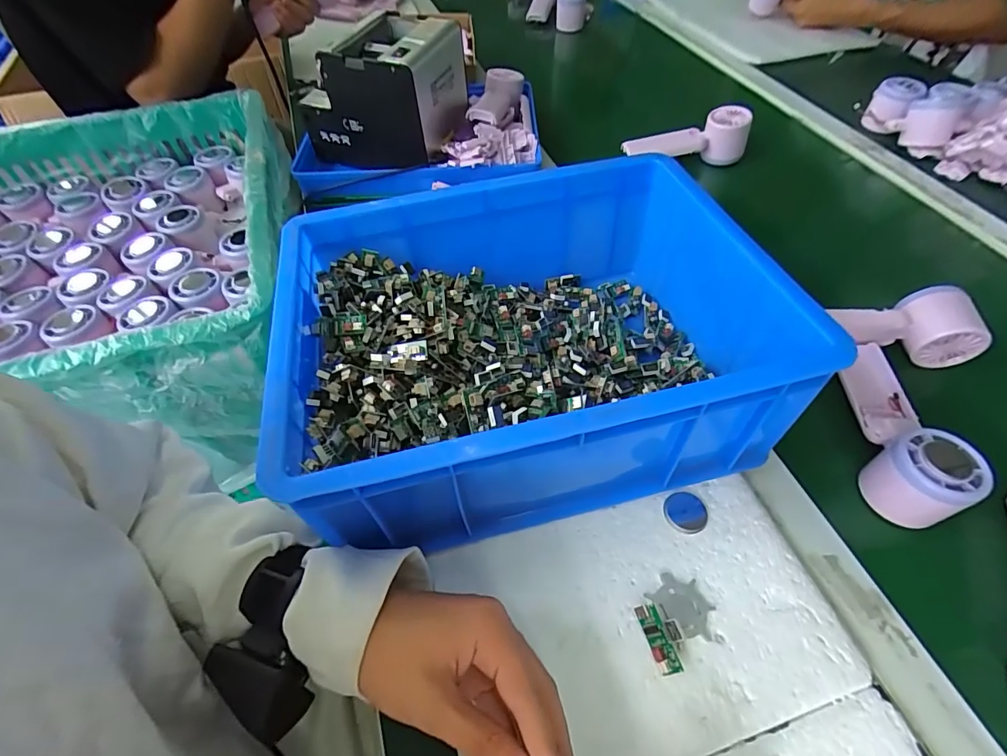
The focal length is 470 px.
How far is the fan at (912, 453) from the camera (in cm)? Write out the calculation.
Opposite edges: (840, 371), (968, 508)
True span ≈ 14.8 cm
Span in the image = √((968 − 840)² + (508 − 371)²) = 187 px
Distance = focal length × true span ÷ span in the image = 470 × 14.8 ÷ 187 = 37.2 cm
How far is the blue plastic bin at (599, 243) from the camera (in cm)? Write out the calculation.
Opposite edges: (255, 463), (857, 350)
True span ≈ 47.8 cm
Span in the image = √((857 − 255)² + (463 − 350)²) = 613 px
Distance = focal length × true span ÷ span in the image = 470 × 47.8 ÷ 613 = 36.6 cm
